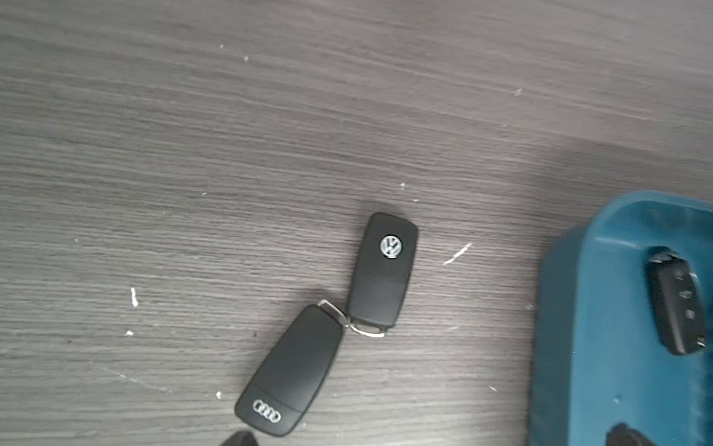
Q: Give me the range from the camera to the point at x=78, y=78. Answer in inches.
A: Maybe 9.7 in.
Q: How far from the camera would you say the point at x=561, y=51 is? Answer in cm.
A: Depth: 27.6 cm.
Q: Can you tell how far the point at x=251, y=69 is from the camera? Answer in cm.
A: 25.5 cm from the camera.
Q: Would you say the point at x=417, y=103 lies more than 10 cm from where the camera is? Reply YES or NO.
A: YES
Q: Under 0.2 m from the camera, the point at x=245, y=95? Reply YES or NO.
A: NO
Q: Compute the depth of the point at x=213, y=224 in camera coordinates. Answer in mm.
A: It's about 237 mm away.
